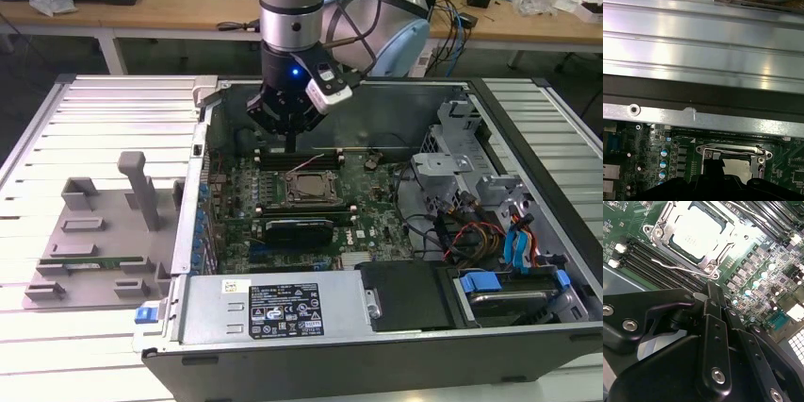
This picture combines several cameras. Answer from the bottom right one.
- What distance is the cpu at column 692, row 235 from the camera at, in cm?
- Roughly 18.5 cm.
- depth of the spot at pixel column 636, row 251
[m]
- Depth: 0.196 m.
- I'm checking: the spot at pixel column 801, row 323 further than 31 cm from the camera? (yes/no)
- No
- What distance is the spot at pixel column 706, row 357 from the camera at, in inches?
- About 2.7 in from the camera.
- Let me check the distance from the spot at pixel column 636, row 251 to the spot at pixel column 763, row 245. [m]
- ~0.147 m
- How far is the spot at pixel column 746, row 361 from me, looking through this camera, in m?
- Roughly 0.082 m.
